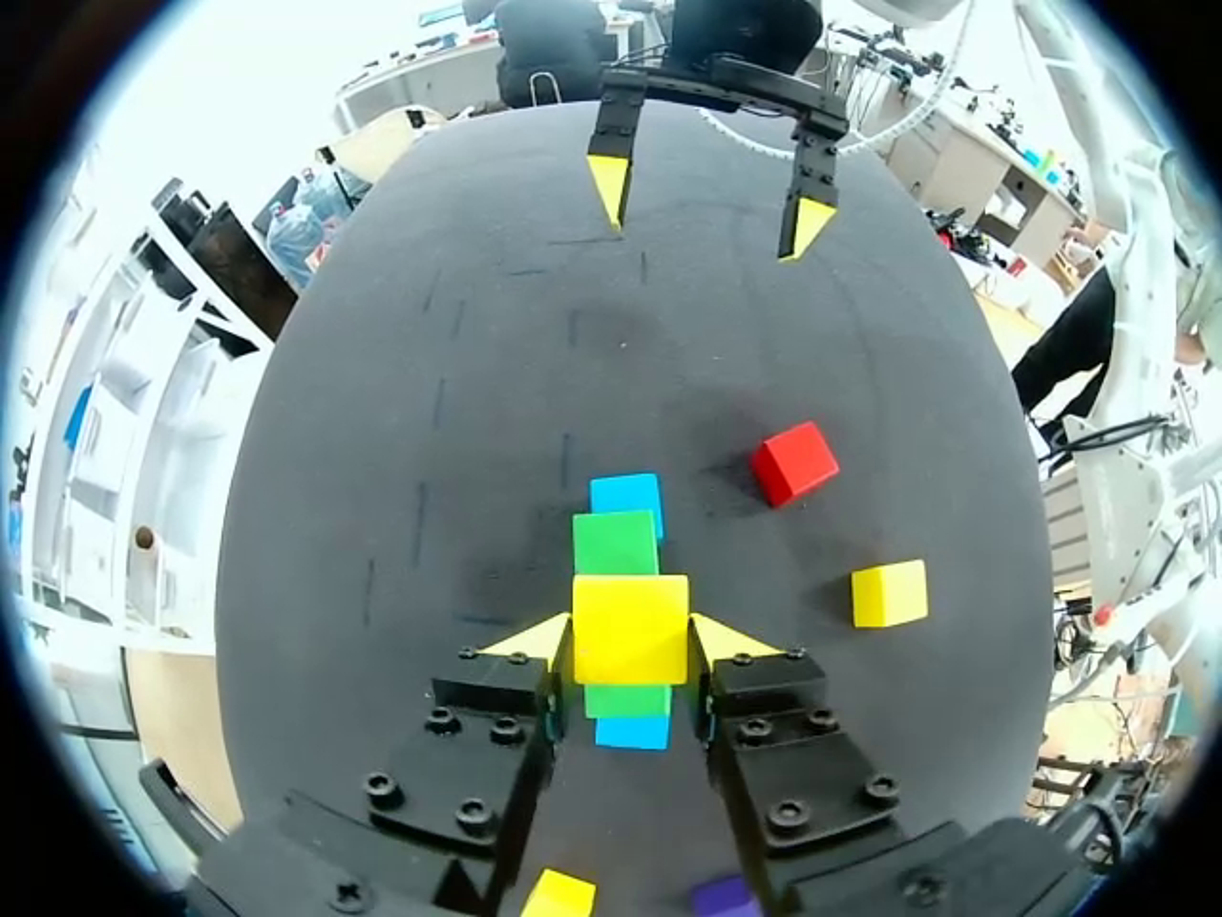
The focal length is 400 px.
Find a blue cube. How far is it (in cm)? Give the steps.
Pixel: (625, 491)
Opposite edges: (590, 507), (661, 507)
Size in pixels = 661 - 590 = 71 px
Real size ~ 3.1 cm
Depth = focal length * real size / size in pixels = 400 * 3.1 / 71 = 17.5 cm
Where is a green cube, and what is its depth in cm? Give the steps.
Pixel: (613, 543)
Opposite edges: (573, 542), (655, 542)
Size in pixels = 655 - 573 = 82 px
Real size ~ 2.9 cm
Depth = focal length * real size / size in pixels = 400 * 2.9 / 82 = 14.1 cm
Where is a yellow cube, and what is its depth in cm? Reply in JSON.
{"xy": [631, 619], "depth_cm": 10.1}
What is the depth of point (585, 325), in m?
0.246
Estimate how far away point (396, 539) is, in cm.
20.1
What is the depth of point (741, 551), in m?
0.198
